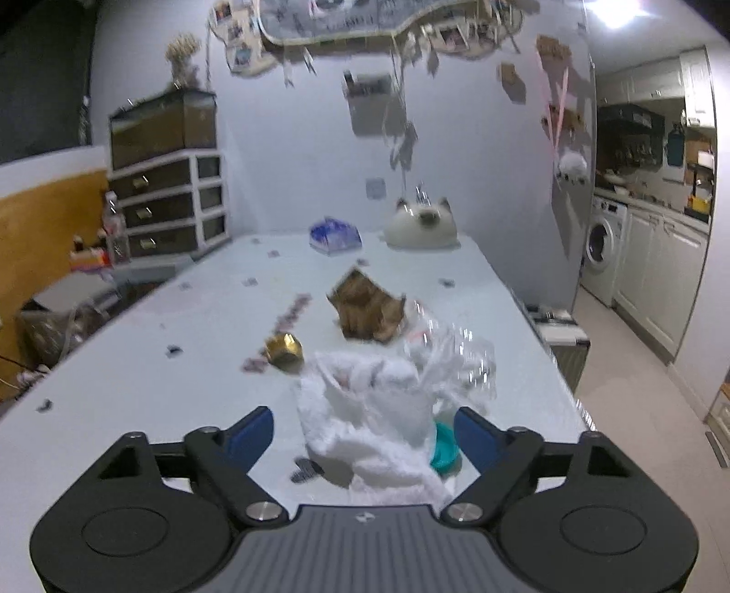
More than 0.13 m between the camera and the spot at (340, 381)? Yep.
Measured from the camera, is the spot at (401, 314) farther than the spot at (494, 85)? Nope.
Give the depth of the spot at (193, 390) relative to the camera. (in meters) Approximately 0.343 m.
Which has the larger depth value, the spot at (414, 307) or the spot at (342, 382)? I think the spot at (414, 307).
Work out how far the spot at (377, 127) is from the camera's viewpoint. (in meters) I'd say 0.836 m.
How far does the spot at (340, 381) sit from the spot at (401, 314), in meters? My estimate is 0.179 m.
